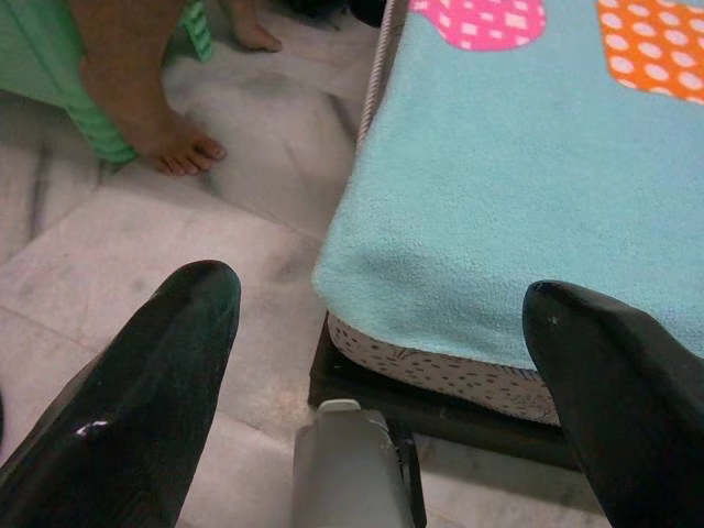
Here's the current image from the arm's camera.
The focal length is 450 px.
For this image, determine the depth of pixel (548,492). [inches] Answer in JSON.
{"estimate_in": 23.7}

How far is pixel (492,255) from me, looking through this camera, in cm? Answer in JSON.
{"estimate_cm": 24.6}

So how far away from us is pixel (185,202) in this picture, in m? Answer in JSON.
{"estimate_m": 0.750}

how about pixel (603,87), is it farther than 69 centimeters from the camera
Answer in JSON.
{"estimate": false}

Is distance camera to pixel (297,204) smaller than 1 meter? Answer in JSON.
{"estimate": true}

